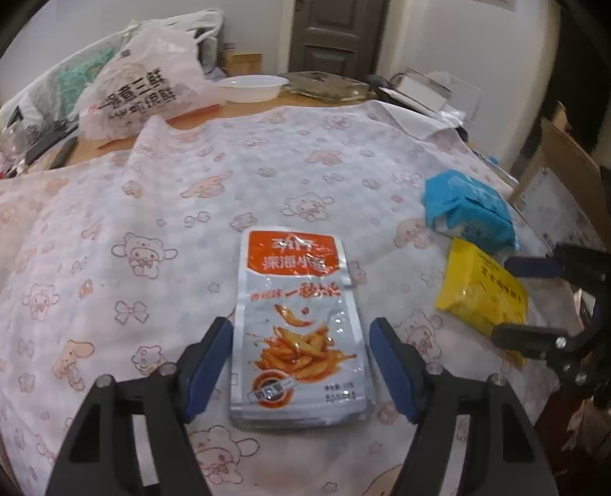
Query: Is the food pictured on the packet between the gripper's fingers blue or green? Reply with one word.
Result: Neither
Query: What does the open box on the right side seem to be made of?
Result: Cardboard
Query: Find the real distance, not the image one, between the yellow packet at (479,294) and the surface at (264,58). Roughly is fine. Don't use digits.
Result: One thousand eight hundred six millimetres
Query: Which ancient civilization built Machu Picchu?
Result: The Inca
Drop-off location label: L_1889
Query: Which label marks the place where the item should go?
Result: L_1889
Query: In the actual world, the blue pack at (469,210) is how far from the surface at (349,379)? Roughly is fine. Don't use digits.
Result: One hundred sixty-three millimetres
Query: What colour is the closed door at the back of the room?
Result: Dark brown
